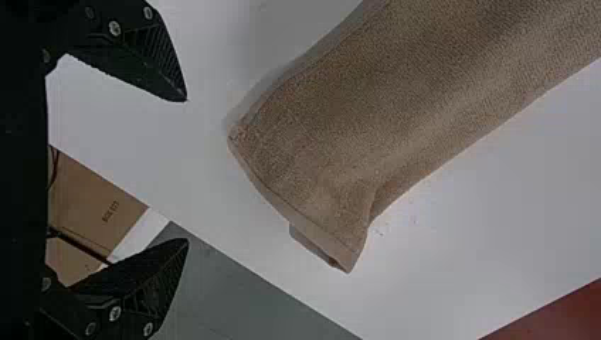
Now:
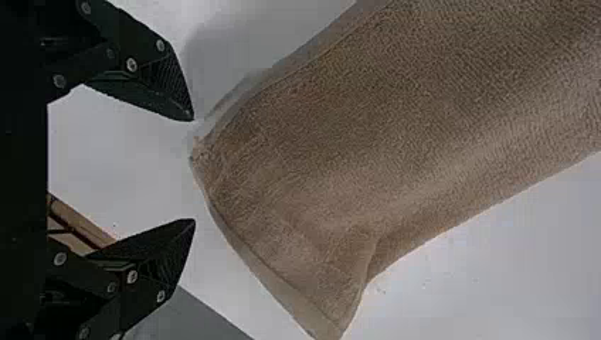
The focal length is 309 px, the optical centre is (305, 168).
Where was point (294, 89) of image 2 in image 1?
[308, 79]
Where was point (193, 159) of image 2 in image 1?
[232, 138]
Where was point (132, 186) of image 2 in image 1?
[177, 167]
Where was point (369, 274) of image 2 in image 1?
[371, 216]
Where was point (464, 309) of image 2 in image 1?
[442, 241]
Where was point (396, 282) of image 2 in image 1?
[390, 224]
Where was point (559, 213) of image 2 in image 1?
[504, 157]
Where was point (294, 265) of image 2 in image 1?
[318, 211]
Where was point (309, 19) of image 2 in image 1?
[317, 26]
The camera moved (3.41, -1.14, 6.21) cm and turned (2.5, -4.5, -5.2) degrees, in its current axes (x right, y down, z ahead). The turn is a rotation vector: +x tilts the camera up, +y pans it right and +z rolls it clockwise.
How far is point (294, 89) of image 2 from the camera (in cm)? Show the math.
Same point in image 1: (308, 79)
Lens distortion: small
With the camera's turn undone = (308, 79) rotated by (-2.5, 4.5, 5.2) degrees = (340, 95)
Parallax in x = 340 - 294 = 46 px
Pixels from centre = 340 - 305 = 35 px
Depth = (focal length · move right - pixels from centre · move ahead) / parallax = (309 · 3.41 - 35 · 6.21) / 46 = (1053.69 - 217.35) / 46 = 836.34 / 46 = 18.2 cm
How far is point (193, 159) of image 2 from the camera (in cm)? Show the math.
Same point in image 1: (232, 138)
Lens distortion: small
With the camera's turn undone = (232, 138) rotated by (-2.5, 4.5, 5.2) degrees = (260, 147)
Parallax in x = 260 - 193 = 67 px
Pixels from centre = 260 - 305 = -45 px
Depth = (focal length · move right - pixels from centre · move ahead) / parallax = (309 · 3.41 - (-45) · 6.21) / 67 = (1053.69 - (-279.45)) / 67 = 1333.14 / 67 = 19.9 cm
